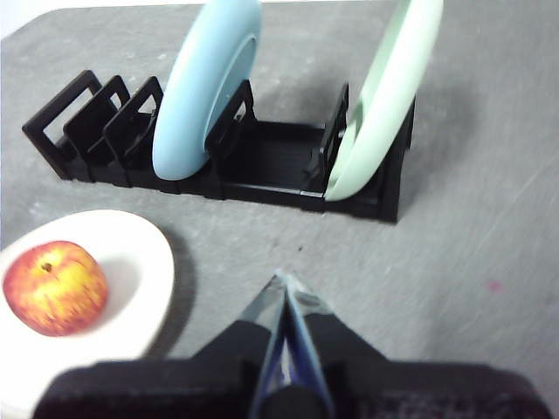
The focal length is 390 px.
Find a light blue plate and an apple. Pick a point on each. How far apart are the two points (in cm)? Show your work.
Light blue plate: pixel (214, 61), depth ≈ 29.9 cm
Apple: pixel (55, 284), depth ≈ 30.1 cm
Difference in the image plane ≈ 20.8 cm
Depth difference = 30.1 − 29.9 = 0.2 cm
Distance = √(difference in the image plane² + depth difference²) = √(20.8² + 0.2²) = 20.8 cm
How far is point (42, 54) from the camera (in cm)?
74.7
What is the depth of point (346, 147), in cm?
42.2
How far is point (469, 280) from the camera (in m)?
0.32
